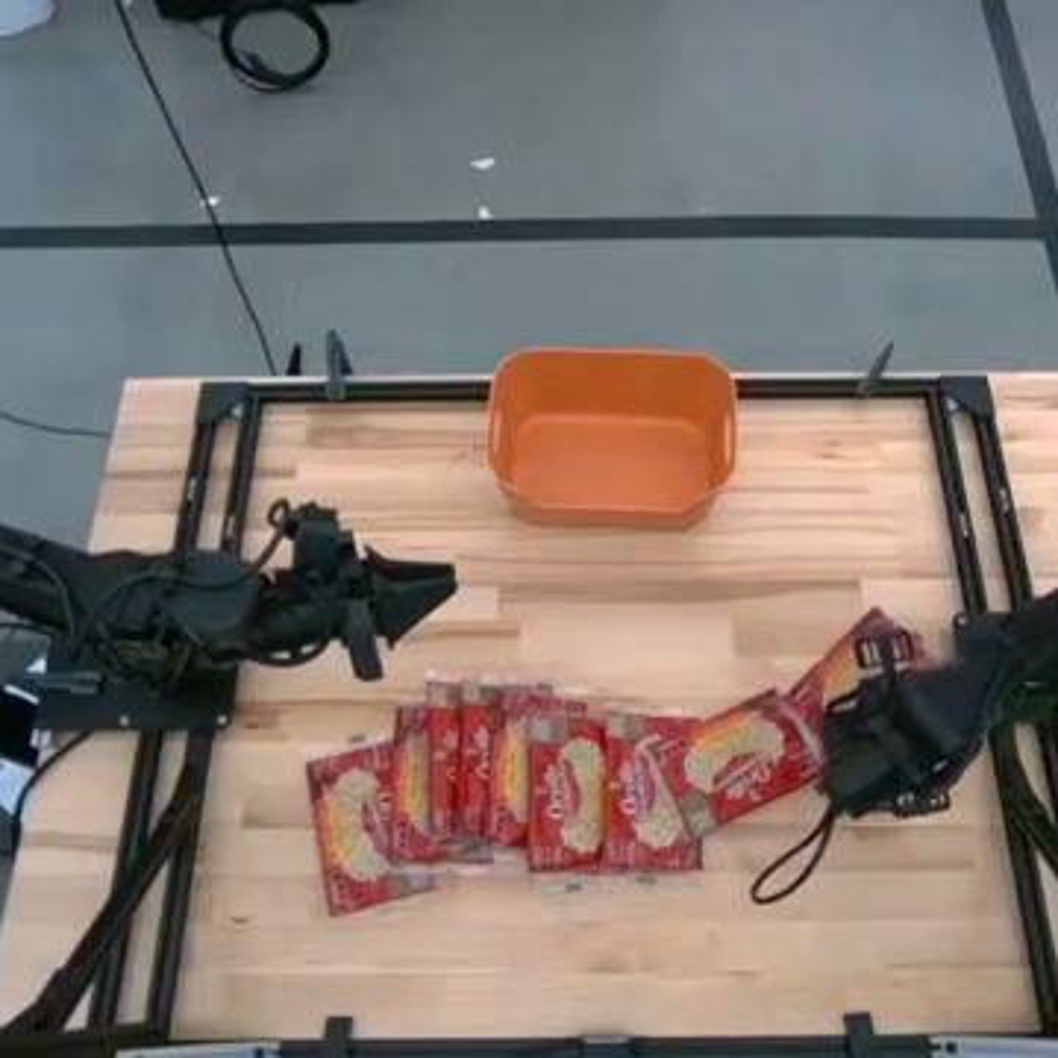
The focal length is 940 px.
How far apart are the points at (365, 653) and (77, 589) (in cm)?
23.7
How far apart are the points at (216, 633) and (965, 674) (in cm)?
57.1
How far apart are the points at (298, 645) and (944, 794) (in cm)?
62.2
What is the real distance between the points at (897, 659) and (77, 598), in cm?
73.4
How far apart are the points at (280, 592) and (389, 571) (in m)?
0.095
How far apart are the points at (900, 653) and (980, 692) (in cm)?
19.6
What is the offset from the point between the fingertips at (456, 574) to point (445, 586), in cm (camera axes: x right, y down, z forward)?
-0.7, 0.9, -2.2
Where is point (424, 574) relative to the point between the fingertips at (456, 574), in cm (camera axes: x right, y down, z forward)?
-2.9, 0.0, 0.7
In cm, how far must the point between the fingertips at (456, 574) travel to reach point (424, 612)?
4.6
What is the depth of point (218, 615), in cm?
65.3
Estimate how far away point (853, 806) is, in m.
0.811
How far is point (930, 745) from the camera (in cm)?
75.1
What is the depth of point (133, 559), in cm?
73.8
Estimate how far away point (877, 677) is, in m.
0.940
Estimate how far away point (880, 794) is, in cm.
81.3
